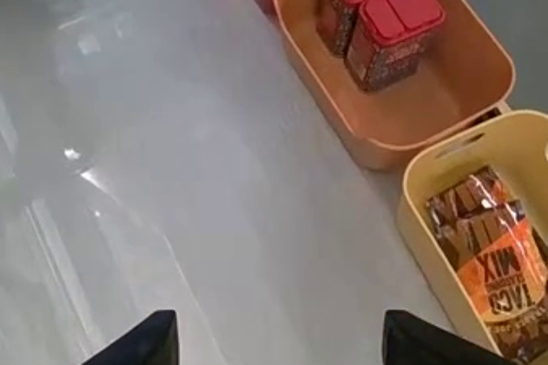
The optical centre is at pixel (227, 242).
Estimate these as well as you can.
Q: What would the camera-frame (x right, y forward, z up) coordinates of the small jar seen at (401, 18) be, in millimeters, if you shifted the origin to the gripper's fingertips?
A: (132, 338, 208)
